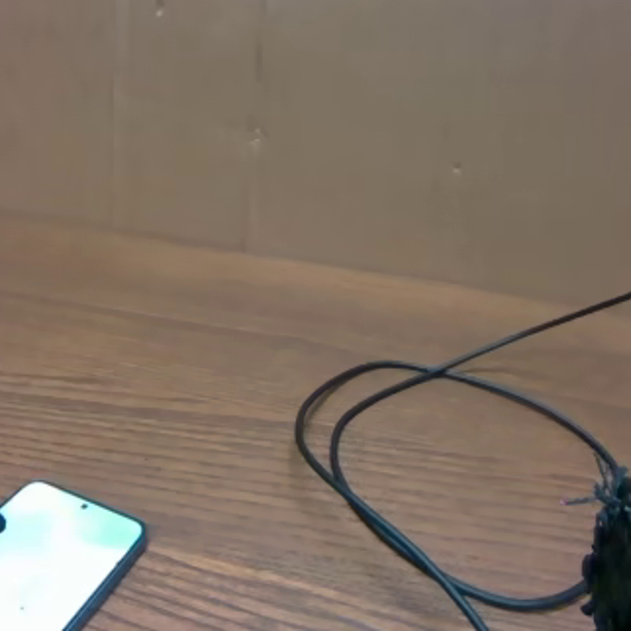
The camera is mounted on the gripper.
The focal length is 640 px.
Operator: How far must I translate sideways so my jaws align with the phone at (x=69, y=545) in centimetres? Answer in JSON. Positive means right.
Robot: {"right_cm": -10.7}
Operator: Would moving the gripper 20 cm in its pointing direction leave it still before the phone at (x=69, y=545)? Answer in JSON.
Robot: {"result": false}
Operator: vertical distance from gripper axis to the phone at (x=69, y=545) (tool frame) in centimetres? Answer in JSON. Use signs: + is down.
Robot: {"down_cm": 16.8}
